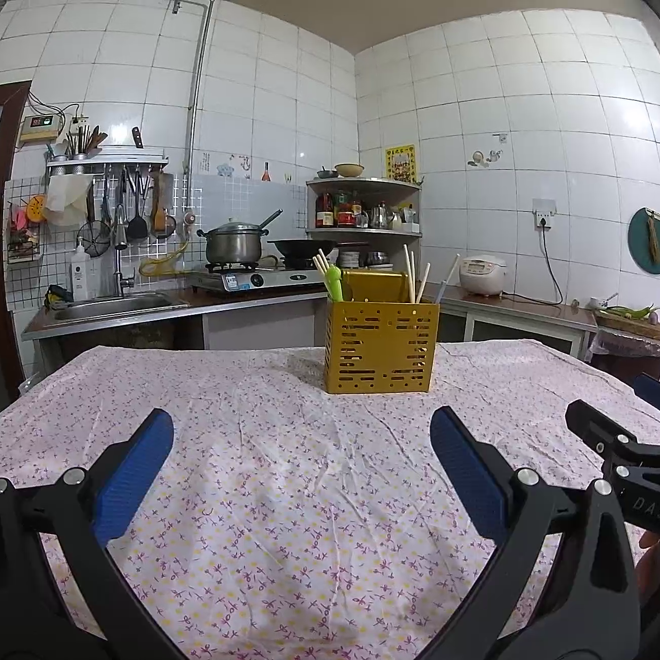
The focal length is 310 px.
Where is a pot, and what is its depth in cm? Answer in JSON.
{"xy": [233, 241], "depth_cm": 124.6}
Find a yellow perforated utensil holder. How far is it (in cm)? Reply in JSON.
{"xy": [380, 347], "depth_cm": 41.5}
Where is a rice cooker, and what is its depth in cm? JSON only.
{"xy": [482, 273], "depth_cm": 131.0}
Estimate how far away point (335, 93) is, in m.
1.918
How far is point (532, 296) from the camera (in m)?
1.394
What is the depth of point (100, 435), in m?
0.279
